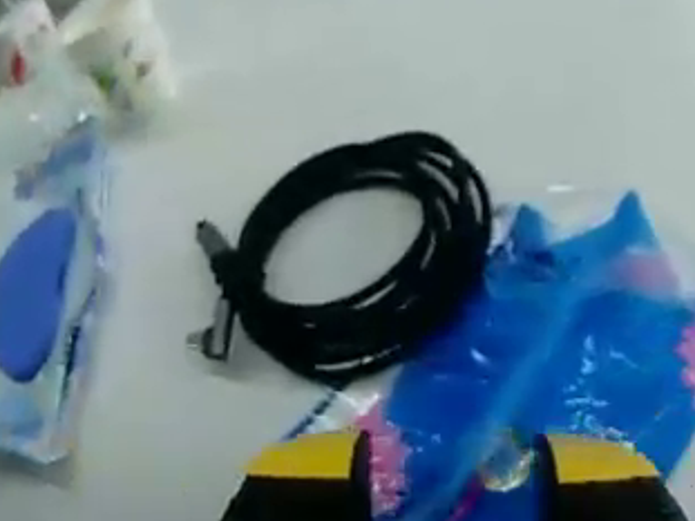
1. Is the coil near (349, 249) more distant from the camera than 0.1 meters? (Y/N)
Y
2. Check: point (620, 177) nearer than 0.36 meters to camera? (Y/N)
Y
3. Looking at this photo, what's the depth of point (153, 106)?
0.294 meters
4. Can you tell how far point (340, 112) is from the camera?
0.240 meters
